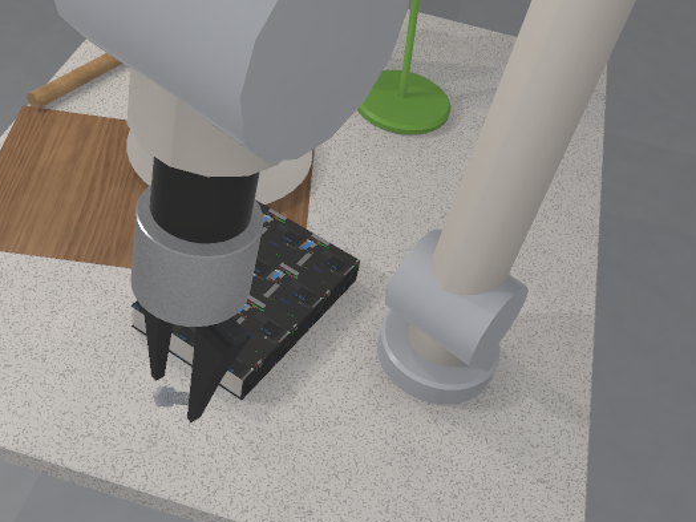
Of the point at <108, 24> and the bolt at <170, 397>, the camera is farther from the bolt at <170, 397>.
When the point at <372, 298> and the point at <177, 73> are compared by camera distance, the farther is the point at <372, 298>.
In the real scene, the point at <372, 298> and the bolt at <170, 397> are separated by 21.8 inches, point to point.
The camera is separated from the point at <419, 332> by 38.9 inches.
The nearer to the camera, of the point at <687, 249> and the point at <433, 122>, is the point at <433, 122>.
